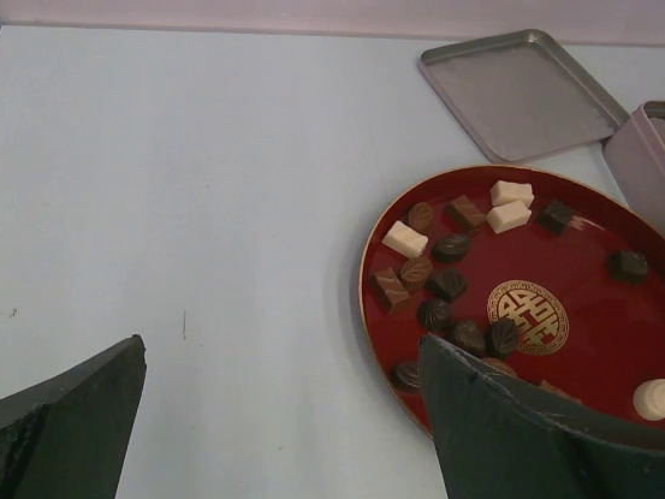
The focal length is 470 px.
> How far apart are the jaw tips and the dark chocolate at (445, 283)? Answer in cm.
~28.4 cm
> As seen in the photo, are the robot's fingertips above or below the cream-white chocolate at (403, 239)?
below
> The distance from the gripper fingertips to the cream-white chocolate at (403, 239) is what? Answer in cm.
~29.4 cm
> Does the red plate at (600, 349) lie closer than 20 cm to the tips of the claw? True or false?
false
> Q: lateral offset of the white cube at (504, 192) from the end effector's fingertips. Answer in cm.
right by 21.2 cm
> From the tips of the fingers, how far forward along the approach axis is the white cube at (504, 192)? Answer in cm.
~27.4 cm
